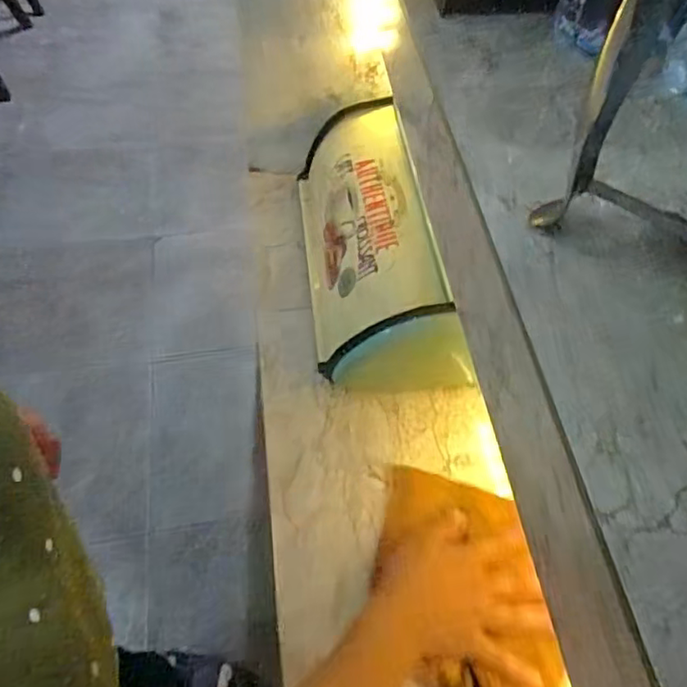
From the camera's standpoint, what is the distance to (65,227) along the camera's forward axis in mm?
776

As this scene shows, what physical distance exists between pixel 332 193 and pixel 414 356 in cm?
22.9

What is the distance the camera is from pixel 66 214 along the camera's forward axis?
2.580ft

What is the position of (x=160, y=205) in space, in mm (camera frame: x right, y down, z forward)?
(-239, -187, 792)

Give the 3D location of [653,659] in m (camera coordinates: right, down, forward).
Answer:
(0.131, 0.130, 0.274)

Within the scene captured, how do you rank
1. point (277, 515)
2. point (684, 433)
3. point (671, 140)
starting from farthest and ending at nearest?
point (277, 515) → point (671, 140) → point (684, 433)

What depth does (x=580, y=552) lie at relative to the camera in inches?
12.60

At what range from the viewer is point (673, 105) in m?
0.469

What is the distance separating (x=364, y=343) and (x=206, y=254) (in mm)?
300

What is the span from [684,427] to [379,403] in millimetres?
373

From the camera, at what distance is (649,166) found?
0.454 meters

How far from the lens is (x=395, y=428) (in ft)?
2.164

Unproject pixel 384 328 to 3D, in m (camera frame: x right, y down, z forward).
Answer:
(0.038, -0.019, 0.571)

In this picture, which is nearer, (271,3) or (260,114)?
(271,3)

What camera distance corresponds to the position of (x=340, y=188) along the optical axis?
0.697m

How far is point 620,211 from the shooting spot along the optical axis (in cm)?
37.4

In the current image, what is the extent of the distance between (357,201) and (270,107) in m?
0.190

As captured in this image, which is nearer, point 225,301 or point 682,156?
point 682,156

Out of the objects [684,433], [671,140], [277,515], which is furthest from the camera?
[277,515]

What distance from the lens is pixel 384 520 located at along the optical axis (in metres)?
0.588

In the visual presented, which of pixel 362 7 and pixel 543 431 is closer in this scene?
pixel 543 431

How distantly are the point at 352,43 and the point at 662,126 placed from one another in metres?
0.377

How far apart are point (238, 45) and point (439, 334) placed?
399 mm
